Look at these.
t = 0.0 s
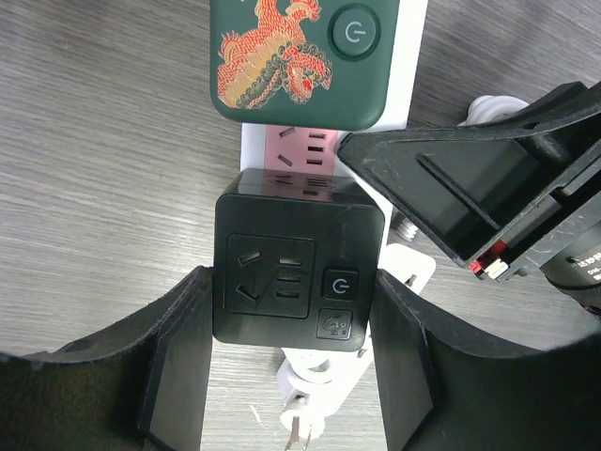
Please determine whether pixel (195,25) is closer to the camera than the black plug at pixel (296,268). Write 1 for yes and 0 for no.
0
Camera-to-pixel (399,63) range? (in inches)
roughly 6.5 inches
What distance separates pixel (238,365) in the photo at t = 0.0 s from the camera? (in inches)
roughly 11.6 inches
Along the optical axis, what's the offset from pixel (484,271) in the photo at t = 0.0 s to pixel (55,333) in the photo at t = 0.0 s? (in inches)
roughly 2.8 inches
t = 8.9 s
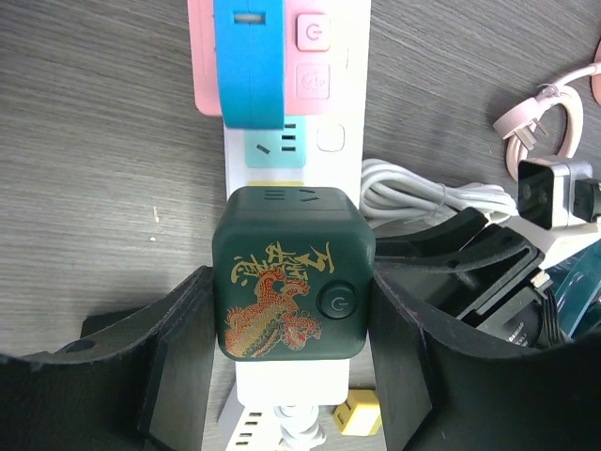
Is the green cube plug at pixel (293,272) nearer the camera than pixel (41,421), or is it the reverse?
pixel (41,421)
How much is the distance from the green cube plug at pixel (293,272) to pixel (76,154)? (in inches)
roughly 6.4 inches
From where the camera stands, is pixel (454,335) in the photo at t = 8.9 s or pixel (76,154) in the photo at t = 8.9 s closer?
pixel (454,335) in the photo at t = 8.9 s
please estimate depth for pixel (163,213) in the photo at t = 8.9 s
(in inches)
roughly 9.5 inches
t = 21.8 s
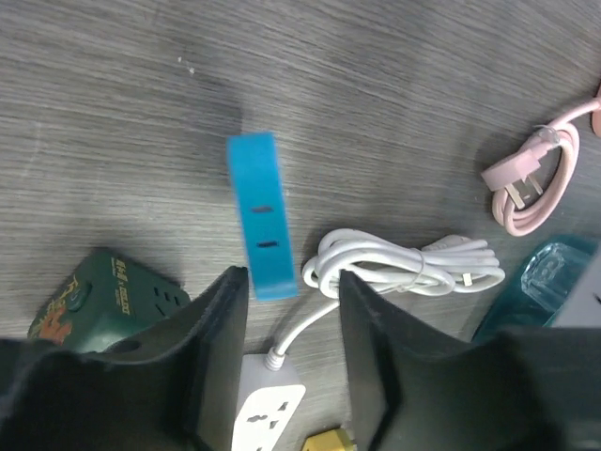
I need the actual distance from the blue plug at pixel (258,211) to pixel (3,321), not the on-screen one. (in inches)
roughly 5.5 inches
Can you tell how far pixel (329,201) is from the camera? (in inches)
roughly 9.2 inches
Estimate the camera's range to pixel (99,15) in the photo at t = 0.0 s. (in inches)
roughly 7.0 inches
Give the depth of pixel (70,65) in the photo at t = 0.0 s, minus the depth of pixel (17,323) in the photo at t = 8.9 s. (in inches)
-1.8 inches
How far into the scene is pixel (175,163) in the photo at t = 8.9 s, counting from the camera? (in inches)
roughly 9.2 inches
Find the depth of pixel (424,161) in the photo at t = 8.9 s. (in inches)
roughly 12.3 inches
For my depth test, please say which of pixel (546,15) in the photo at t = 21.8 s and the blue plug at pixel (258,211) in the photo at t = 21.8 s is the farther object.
pixel (546,15) in the photo at t = 21.8 s
